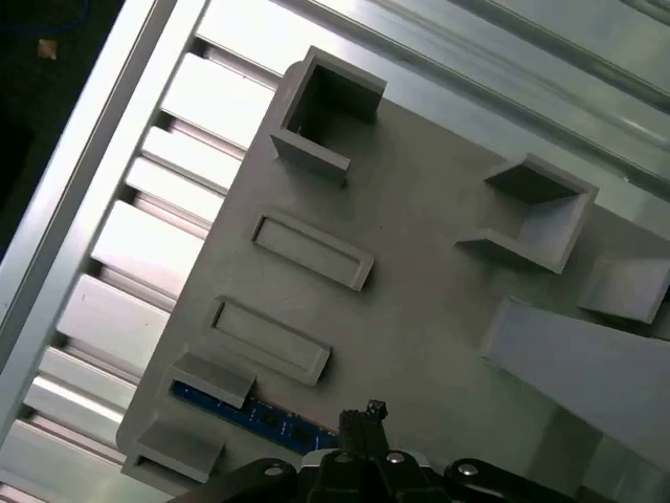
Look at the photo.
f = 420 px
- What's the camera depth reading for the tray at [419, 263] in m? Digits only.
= 0.198
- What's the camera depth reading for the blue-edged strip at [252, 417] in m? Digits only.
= 0.178
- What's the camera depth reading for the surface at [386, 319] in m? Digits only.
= 0.199
